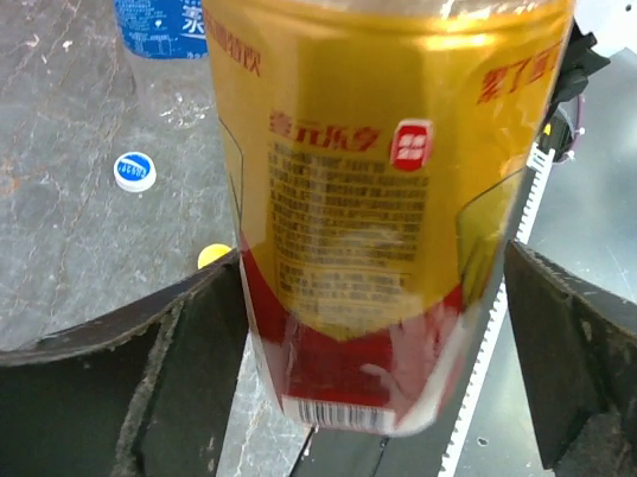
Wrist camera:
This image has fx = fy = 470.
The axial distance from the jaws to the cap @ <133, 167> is 18 cm.
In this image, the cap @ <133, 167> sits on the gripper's left.
